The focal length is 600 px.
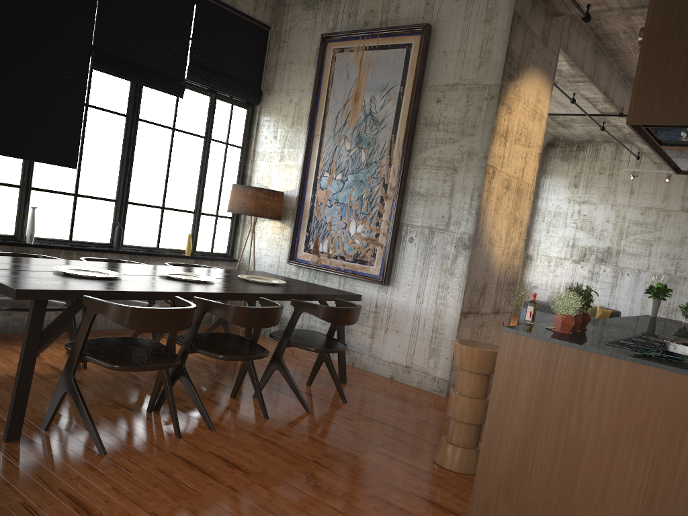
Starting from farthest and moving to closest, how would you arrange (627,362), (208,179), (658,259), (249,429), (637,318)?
(658,259), (208,179), (637,318), (249,429), (627,362)

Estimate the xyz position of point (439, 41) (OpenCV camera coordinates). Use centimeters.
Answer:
(111, -276, 696)

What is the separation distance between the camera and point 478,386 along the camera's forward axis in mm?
4546

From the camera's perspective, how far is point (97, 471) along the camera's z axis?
11.9 ft

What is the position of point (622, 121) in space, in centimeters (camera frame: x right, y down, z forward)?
(550, -308, 1177)

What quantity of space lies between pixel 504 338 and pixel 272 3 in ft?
22.5

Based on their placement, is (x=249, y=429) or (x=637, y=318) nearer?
(x=249, y=429)

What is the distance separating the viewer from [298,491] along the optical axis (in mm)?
3795

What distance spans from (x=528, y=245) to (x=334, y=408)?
1337cm

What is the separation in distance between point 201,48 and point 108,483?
6027 mm

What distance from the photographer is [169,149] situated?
7.78 meters

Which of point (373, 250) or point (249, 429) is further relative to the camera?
point (373, 250)

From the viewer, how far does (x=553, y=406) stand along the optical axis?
11.2ft

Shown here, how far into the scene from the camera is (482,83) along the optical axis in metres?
6.61

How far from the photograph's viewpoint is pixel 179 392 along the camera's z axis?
5.42 meters

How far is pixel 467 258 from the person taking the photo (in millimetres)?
6643

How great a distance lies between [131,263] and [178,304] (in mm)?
1928

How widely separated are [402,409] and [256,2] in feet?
19.6

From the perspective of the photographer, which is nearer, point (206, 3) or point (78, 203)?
point (78, 203)

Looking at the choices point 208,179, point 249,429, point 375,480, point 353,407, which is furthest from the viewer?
point 208,179

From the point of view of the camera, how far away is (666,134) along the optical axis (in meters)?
3.44

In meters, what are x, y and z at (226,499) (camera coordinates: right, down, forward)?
(-0.70, 1.32, 3.54)

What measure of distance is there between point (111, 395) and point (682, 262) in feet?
48.4
